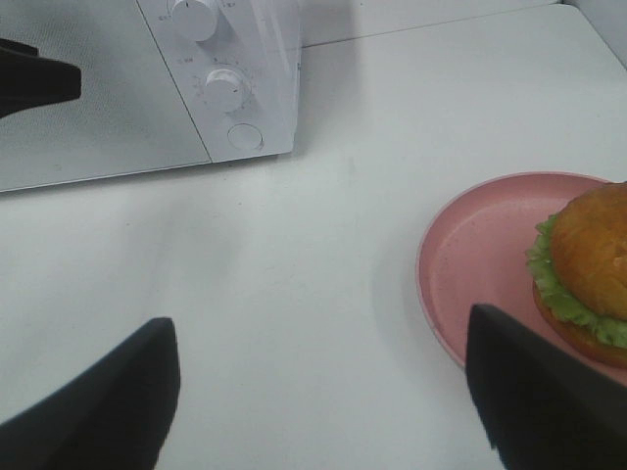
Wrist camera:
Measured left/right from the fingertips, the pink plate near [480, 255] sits 14.5cm to the right.
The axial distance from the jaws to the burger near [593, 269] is 16.1cm.
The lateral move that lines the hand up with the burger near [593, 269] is 17.0cm to the right.
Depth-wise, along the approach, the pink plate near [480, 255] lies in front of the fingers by 27.0cm.
